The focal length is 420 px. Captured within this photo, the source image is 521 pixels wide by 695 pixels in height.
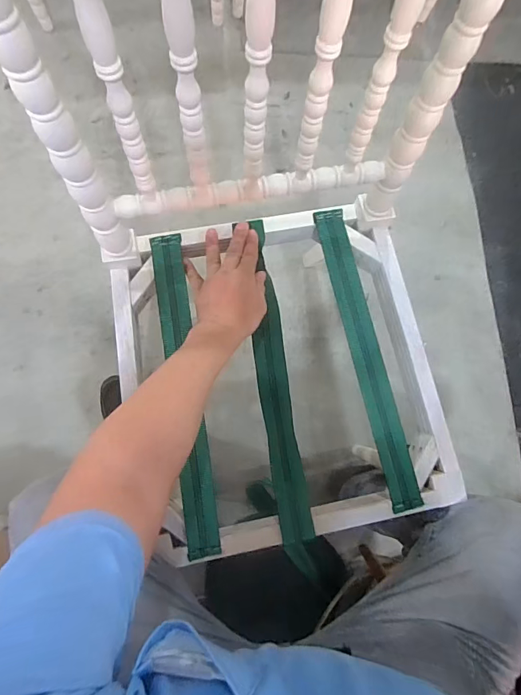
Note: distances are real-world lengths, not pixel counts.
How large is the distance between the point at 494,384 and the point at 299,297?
1.812ft

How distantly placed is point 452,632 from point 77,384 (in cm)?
86.5

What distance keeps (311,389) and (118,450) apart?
73.7 cm

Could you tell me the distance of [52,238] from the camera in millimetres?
1004

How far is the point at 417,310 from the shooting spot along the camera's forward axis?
1.14 meters

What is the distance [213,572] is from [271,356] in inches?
22.15

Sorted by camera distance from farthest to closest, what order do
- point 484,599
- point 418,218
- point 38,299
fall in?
point 418,218 > point 38,299 > point 484,599

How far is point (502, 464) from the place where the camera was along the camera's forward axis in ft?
3.45

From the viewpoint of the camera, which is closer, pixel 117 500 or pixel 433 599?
pixel 117 500

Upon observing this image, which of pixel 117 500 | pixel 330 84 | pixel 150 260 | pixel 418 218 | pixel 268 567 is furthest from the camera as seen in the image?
pixel 418 218

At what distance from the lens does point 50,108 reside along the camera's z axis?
0.37m

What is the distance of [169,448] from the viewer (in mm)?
406

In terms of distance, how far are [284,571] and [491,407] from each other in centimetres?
66.3

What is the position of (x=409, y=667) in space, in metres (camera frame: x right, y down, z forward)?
(0.167, 0.359, 0.458)

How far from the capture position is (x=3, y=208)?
1.01 meters

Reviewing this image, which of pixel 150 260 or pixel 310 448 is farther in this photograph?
pixel 310 448

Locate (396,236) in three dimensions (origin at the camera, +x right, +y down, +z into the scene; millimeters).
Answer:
(365, -295, 1132)

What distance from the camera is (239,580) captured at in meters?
0.88

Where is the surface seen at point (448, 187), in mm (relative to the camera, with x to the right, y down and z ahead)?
(480, -408, 1084)

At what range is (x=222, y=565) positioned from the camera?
2.917 feet

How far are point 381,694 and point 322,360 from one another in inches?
30.83

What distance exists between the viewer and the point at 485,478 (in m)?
1.06

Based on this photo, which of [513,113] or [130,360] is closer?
[130,360]
